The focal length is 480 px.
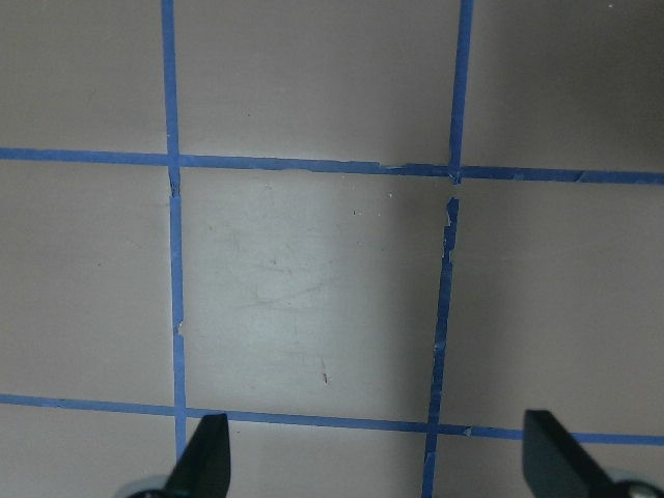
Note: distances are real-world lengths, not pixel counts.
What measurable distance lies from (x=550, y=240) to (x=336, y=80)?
223 mm

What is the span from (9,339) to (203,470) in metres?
0.44

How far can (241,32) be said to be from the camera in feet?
1.27

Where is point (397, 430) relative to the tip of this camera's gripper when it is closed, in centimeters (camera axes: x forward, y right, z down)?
(29.3, 4.7, 11.1)

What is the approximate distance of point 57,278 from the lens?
1.442 feet

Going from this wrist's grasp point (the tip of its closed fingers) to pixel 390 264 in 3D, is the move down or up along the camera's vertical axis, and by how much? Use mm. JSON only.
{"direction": "up", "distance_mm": 46}

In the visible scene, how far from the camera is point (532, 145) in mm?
392

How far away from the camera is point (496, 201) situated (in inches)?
15.87

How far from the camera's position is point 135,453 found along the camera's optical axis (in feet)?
1.56

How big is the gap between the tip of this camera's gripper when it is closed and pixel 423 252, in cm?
27.0

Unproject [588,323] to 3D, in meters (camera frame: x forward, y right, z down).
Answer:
(0.421, 0.222, 0.063)

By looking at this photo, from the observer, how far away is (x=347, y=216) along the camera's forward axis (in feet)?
1.35

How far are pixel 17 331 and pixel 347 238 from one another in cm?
32.5

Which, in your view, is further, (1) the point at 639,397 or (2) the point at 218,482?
(1) the point at 639,397

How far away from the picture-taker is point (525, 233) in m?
0.41

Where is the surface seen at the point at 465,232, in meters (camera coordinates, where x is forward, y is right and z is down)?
(0.410, 0.111, -0.015)

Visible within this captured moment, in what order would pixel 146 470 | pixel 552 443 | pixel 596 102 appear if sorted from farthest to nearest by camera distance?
1. pixel 146 470
2. pixel 596 102
3. pixel 552 443

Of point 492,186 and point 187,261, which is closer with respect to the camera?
point 492,186

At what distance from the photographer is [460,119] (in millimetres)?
391

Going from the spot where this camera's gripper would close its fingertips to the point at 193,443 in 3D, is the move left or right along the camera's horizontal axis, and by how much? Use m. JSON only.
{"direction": "left", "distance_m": 0.050}

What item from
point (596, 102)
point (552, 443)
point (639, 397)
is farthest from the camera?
point (639, 397)

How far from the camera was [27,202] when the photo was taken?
0.43 metres

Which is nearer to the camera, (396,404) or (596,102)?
(596,102)

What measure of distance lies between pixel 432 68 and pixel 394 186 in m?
0.10

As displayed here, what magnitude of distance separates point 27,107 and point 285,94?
22.2 centimetres

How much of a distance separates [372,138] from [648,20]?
22.8cm

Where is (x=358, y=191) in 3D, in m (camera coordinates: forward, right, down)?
(0.408, 0.020, -0.051)
